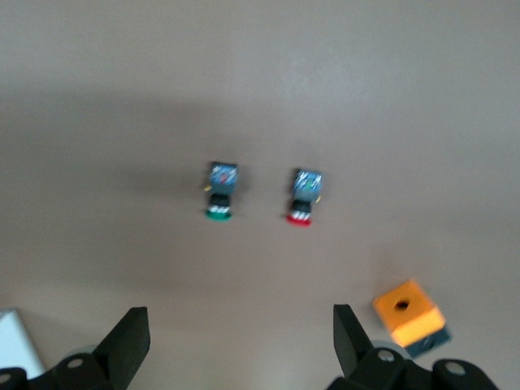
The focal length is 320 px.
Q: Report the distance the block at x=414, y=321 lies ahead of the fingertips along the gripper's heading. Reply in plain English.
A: Measured along the approach axis, the fingertips are short of the block at x=414, y=321 by 26.0 cm.
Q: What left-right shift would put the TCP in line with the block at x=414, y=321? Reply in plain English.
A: Compared with the fingertips, the block at x=414, y=321 sits off to the side by 23.0 cm to the right.
